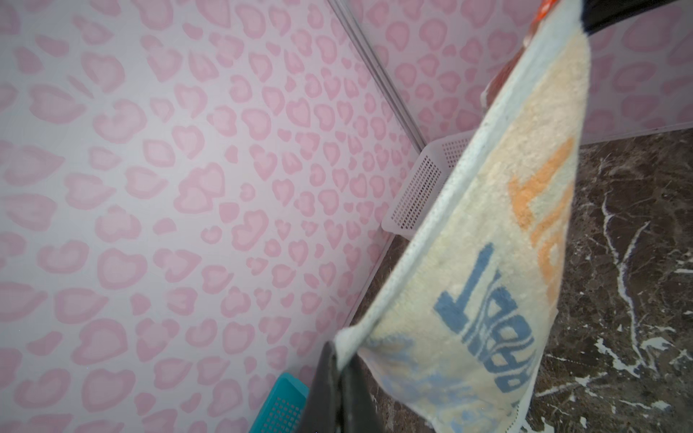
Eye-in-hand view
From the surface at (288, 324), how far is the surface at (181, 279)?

27.1 cm

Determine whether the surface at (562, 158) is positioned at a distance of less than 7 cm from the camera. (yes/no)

No

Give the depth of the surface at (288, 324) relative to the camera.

62.4 cm

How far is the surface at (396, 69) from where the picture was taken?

75.6 cm

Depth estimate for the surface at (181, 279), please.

49.7 cm

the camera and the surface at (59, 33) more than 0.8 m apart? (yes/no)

No

